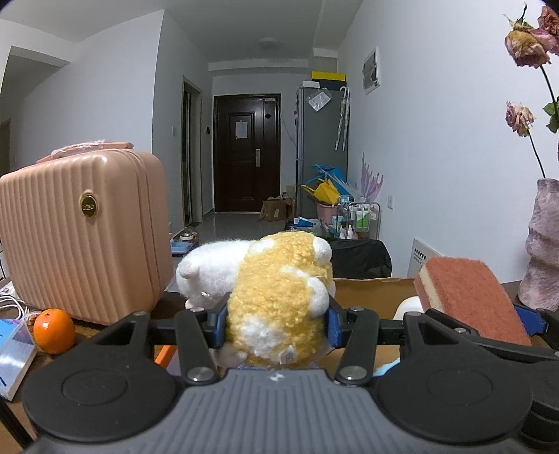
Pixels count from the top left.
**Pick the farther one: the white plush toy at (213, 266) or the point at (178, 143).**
I'd go with the point at (178, 143).

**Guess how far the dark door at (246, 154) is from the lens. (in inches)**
Roughly 177.0 inches.

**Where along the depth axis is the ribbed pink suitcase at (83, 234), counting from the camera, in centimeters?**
Close to 25.0 centimeters.

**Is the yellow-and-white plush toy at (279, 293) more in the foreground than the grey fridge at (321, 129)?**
yep

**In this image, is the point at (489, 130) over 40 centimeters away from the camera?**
yep

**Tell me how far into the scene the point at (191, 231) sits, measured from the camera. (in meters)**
That's 3.171 meters.

